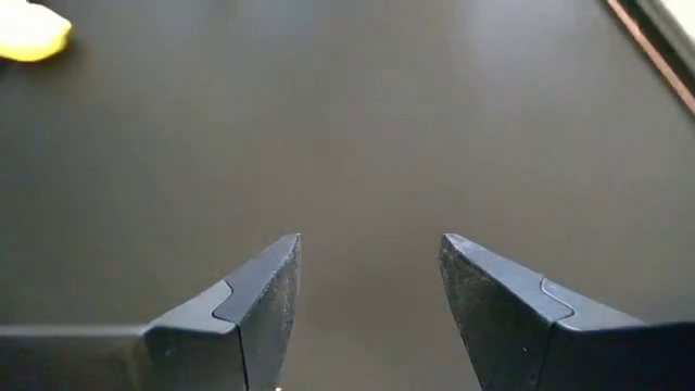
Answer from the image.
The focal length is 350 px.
From where the picture was taken, the spot at x=72, y=361 is about 3 cm away.
The camera sees the spot at x=214, y=194 at a depth of 35 cm.
The z-distance from the camera to the spot at x=274, y=218 is 34 cm.
The image puts the spot at x=303, y=357 at a depth of 31 cm.
The spot at x=124, y=199 appears at a camera distance of 34 cm.
The depth at the spot at x=520, y=225 is 34 cm.
